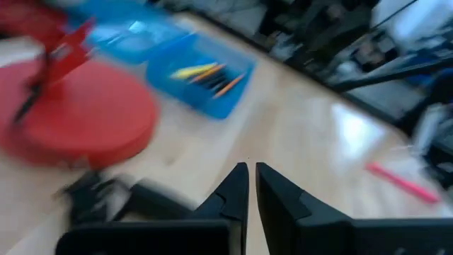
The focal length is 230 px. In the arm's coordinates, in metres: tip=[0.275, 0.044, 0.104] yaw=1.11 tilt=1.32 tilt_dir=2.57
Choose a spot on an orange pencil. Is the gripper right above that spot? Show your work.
Orange pencil: pixel (231, 84)
Going straight down, the gripper lands: below the image
Gap right in the image ≈ 0.035 m
Gap up in the image ≈ 0.309 m
Image right, in the arm's axes = (cos(yaw), sin(yaw)) = (cos(1.11), sin(1.11)) = (0.445, 0.896)
Image up, in the arm's axes = (-sin(yaw), cos(yaw)) = (-0.896, 0.445)
Move = gap right × image right + gap up × image up = 0.035 × (0.445, 0.896) + 0.309 × (-0.896, 0.445) = (-0.261, 0.169) m
Goal = tip + move = (0.275, 0.044) + (-0.261, 0.169) = (0.014, 0.213) m
Distance to move = √((-0.261)² + 0.169²) = 0.311 m
Lined up (within 0.02 m)? 0.311 ≥ 0.02, so no
